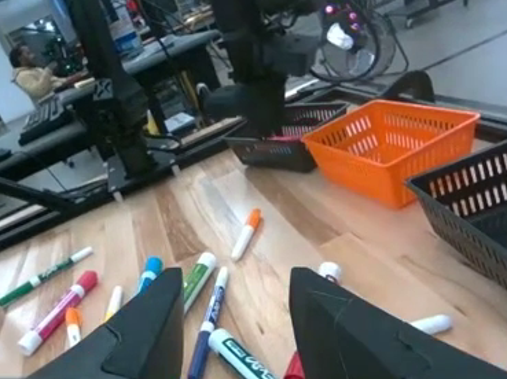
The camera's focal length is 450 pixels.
Q1. how far left or right do the fingers have to go to be in line with the blue marker seen at 199,353
[cm]
A1. left by 0.7 cm

Q2. How far are you from the orange marker seen at 72,317? Measure from the fingertips. [cm]
A2. 38.7 cm

Q3. find the forward offset of the orange highlighter seen at 252,224 from the fingertips along the gripper's axis
[cm]
A3. 35.6 cm

Q4. What's the sideways correction so the jaws line up with the orange highlighter seen at 252,224? [cm]
A4. right by 5.2 cm

